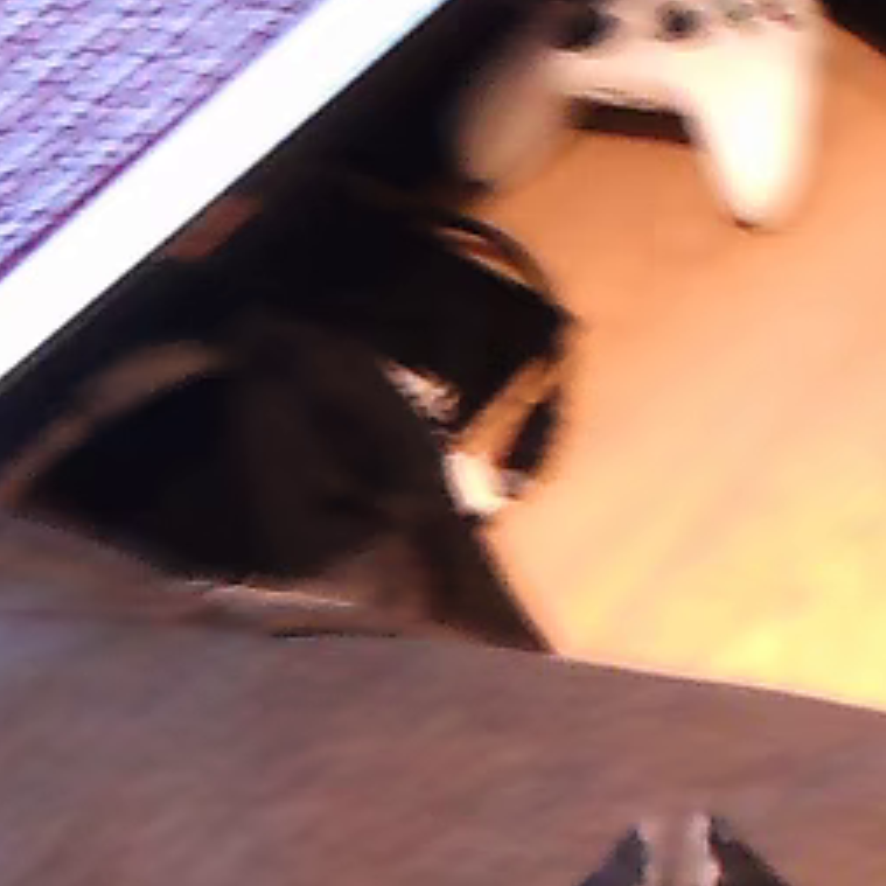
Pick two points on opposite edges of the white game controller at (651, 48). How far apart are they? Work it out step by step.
True span: about 11.7 cm
Edges: (535, 30), (819, 75)
Apparent span = sqrt((819 - 535)^2 + (75 - 30)^2) = 288 px
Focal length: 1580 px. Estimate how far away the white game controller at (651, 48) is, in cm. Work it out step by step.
Distance from the camera = focal length * true span / apparent span = 1580 * 11.7 / 288 = 64.2 cm
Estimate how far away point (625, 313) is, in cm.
59.7
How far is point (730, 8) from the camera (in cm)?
60.8
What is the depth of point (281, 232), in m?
0.657
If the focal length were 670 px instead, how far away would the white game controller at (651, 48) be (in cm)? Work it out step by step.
Distance from the camera = focal length * true span / apparent span = 670 * 11.7 / 288 = 27.2 cm
